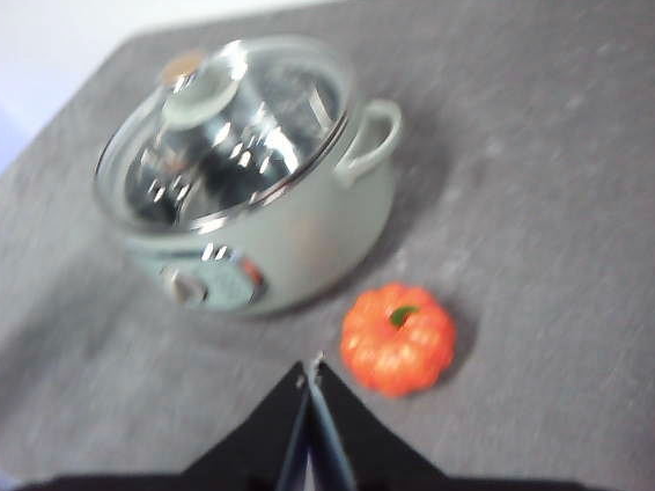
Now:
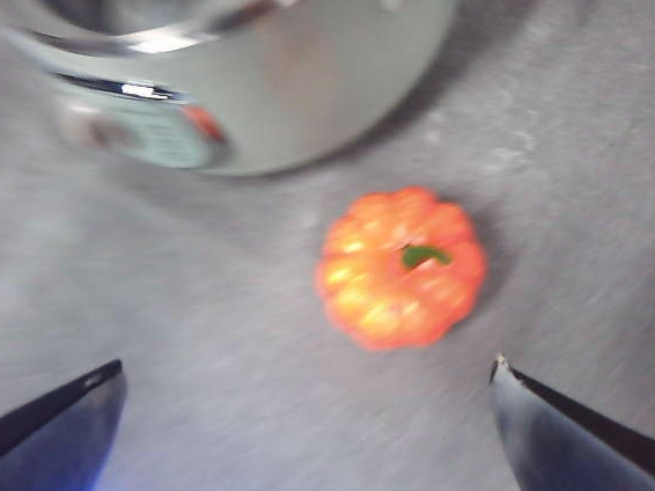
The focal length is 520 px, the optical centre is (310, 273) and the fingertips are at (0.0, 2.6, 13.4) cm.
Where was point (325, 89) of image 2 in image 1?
[321, 237]
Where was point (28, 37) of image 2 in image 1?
[140, 237]
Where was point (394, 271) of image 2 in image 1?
[389, 331]
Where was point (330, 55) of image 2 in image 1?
[321, 217]
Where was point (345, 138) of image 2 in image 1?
[342, 270]
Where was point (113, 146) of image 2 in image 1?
[195, 298]
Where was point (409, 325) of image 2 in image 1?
[406, 363]
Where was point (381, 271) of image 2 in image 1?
[381, 333]
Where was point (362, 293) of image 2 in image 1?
[372, 349]
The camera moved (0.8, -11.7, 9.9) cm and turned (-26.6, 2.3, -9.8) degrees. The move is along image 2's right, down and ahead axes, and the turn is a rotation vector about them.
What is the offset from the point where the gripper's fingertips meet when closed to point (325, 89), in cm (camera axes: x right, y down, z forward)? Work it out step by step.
Match in image 1: (321, 237)
Lens distortion: small
Without the rotation = (321, 237) rotated by (26.6, -2.3, 9.8) degrees = (330, -32)
Parallax in y = -32 - 89 = -121 px
Pixels from centre = -32 - 273 = -305 px
Depth = (focal length · move down - pixels from centre · move ahead) / parallax = (520 · (-11.7) - (-305) · 9.9) / (-121) = (-6084 - (-3019.5)) / (-121) = -3064.5 / (-121) = 25.3 cm
Right of the camera = (x - centre x) · depth / focal length = (325 - 310) · 25.3 / 520 = 0.7 cm
Down from the camera = (y - centre y) · depth / focal length = (89 - 273) · 25.3 / 520 = -9.0 cm
From the fingertips = (right, down, depth) - fingertips = (0.7, -9.0, 25.3) - (0.0, 2.6, 13.4) = (0.7, -11.6, 11.9) cm
Is that point where the fingertips would close? no
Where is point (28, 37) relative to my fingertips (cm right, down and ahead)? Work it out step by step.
Match in image 1: (140, 237)
Lens distortion: small
Without the rotation = (140, 237) rotated by (26.6, -2.3, 9.8) degrees = (118, -75)
Parallax in y = -75 - 37 = -112 px
Pixels from centre = -75 - 273 = -348 px
Depth = (focal length · move down - pixels from centre · move ahead) / parallax = (520 · (-11.7) - (-348) · 9.9) / (-112) = (-6084 - (-3445.2)) / (-112) = -2638.8 / (-112) = 23.6 cm
Right of the camera ≈ -12.7 cm
Down from the camera ≈ -10.6 cm
From the fingertips = (right, down, depth) - fingertips = (-12.7, -10.6, 23.6) - (0.0, 2.6, 13.4) = (-12.7, -13.2, 10.2) cm
Is that point where the fingertips would close? no
